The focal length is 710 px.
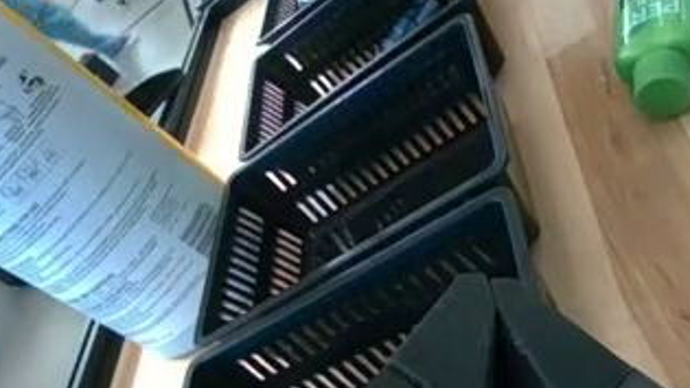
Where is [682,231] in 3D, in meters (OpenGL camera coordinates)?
(0.117, -0.013, -0.234)

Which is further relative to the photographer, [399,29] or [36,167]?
[399,29]

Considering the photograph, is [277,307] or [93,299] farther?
[93,299]

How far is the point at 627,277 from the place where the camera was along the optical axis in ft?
0.784

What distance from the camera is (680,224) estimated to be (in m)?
0.236

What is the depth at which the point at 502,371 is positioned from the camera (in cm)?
8.6

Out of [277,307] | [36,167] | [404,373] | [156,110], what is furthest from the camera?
[156,110]

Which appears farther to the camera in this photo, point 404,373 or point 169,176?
point 169,176

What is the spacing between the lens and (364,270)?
0.257 m

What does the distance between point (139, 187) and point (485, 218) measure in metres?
0.201

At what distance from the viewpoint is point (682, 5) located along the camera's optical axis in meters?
0.270

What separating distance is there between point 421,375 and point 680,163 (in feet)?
0.710

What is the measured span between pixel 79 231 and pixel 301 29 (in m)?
0.190

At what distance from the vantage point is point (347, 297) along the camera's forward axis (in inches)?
10.51

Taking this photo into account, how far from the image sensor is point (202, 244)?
390mm

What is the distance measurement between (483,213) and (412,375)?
16.7cm

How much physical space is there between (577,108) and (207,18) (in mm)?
544

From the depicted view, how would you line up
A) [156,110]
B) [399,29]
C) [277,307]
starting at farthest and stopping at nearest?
[156,110] > [399,29] > [277,307]

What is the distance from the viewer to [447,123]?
1.190 feet

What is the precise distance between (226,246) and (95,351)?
166mm

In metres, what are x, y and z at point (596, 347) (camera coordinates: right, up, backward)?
(0.028, -0.017, -0.076)

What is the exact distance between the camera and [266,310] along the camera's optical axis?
0.937ft

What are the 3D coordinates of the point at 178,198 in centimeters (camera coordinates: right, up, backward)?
(-8.6, -0.2, -38.3)
